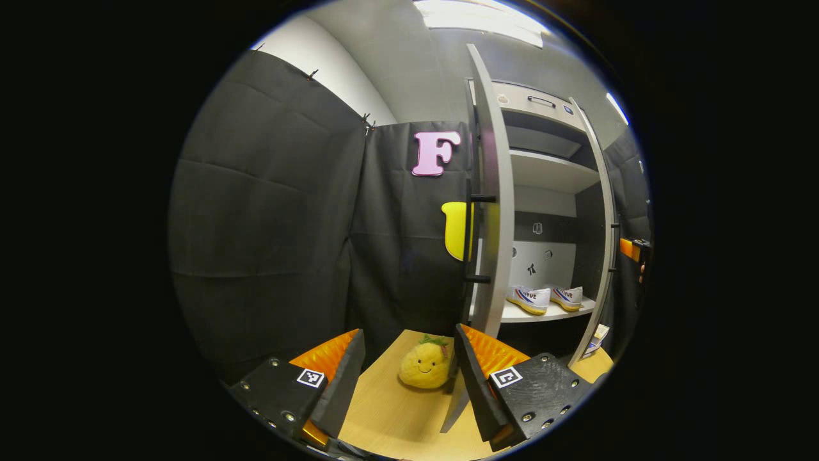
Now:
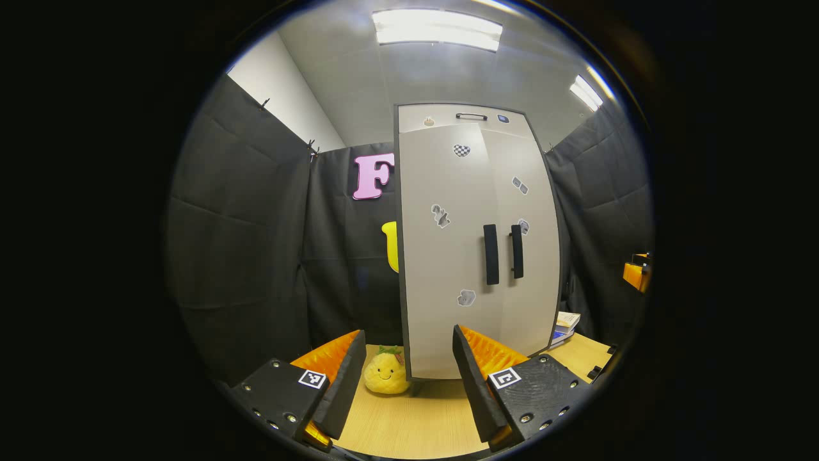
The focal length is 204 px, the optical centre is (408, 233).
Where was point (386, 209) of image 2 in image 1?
[446, 189]
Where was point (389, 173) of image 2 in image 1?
[452, 152]
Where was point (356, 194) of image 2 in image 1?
[415, 170]
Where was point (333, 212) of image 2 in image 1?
[389, 186]
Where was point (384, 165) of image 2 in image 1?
[446, 143]
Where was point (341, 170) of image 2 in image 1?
[400, 145]
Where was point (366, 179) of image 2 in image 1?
[427, 156]
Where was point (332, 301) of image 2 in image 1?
[376, 279]
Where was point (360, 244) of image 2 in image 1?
[416, 222]
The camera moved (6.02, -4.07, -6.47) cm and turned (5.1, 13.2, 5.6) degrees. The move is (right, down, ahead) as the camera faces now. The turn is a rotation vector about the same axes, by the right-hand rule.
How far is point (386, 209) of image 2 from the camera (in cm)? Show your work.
Same point in image 1: (446, 189)
Lens distortion: small
With the camera's turn undone = (446, 189) rotated by (-5.1, -13.2, -5.6) degrees = (395, 207)
Shift in x = 395 − 386 = 9 px, too small to triangulate
Estimated depth ≈ 126.7 cm
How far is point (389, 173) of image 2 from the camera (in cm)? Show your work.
Same point in image 1: (452, 152)
Lens distortion: too large to triangulate
Estimated depth ≈ 131.7 cm
